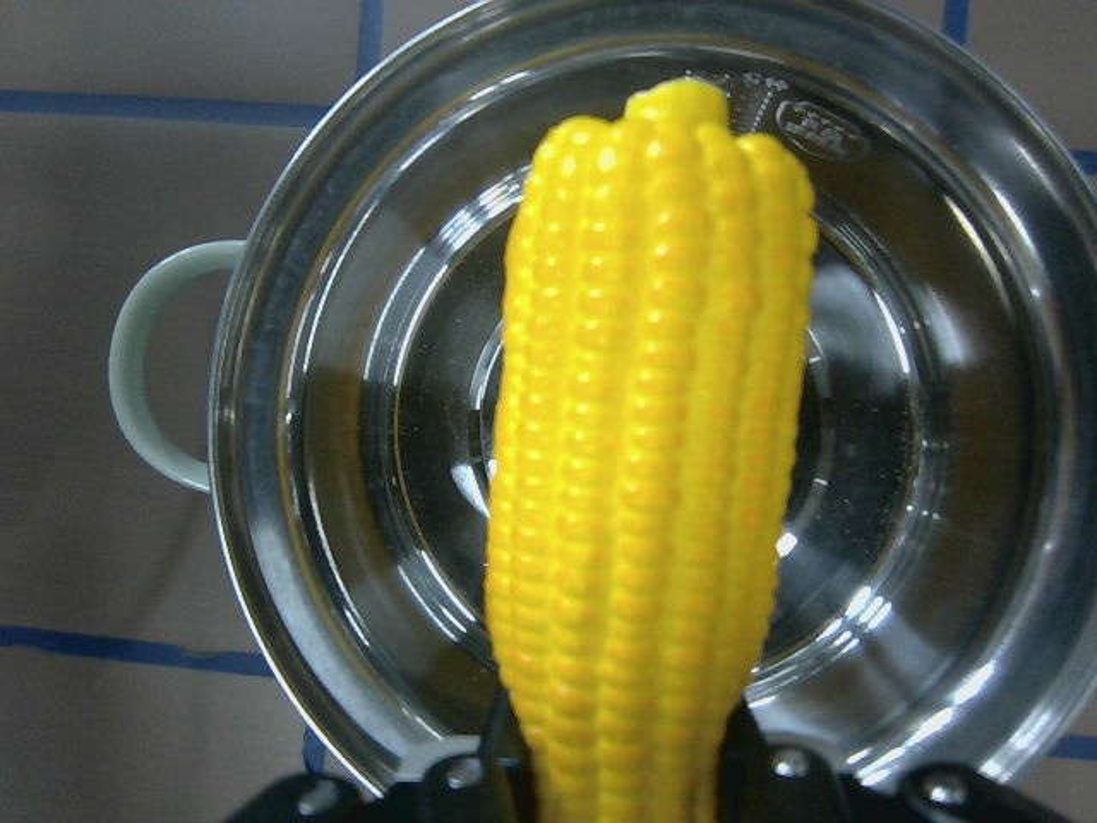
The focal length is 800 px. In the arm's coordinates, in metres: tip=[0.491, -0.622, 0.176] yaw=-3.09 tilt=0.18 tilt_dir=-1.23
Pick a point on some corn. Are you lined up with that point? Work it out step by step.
Corn: pixel (660, 244)
Spot straight below the gripper: (611, 700)
Offset right in the image ≈ 0.009 m
Offset up in the image ≈ 0.080 m
Image right, in the arm's axes = (cos(yaw), sin(yaw)) = (cos(-3.09), sin(-3.09)) = (-0.999, -0.052)
Image up, in the arm's axes = (-sin(yaw), cos(yaw)) = (0.052, -0.999)
Move = offset right × image right + offset up × image up = 0.009 × (-0.999, -0.052) + 0.080 × (0.052, -0.999) = (-0.005, -0.080) m
Goal = tip + move = (0.491, -0.622) + (-0.005, -0.080) = (0.486, -0.702) m
Distance to move = √((-0.005)² + (-0.080)²) = 0.080 m
Lined up (within 0.02 m)? 0.080 ≥ 0.02, so no
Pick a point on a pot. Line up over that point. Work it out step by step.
Pot: pixel (348, 393)
Spot straight below the gripper: (611, 700)
Offset right in the image ≈ -0.079 m
Offset up in the image ≈ 0.072 m
Image right, in the arm's axes = (cos(yaw), sin(yaw)) = (cos(-3.09), sin(-3.09)) = (-0.999, -0.052)
Image up, in the arm's axes = (-sin(yaw), cos(yaw)) = (0.052, -0.999)
Move = offset right × image right + offset up × image up = -0.079 × (-0.999, -0.052) + 0.072 × (0.052, -0.999) = (0.083, -0.068) m
Goal = tip + move = (0.491, -0.622) + (0.083, -0.068) = (0.574, -0.690) m
Distance to move = √(0.083² + (-0.068)²) = 0.107 m
Already lined up (within 0.02 m)? 0.107 ≥ 0.02, so no
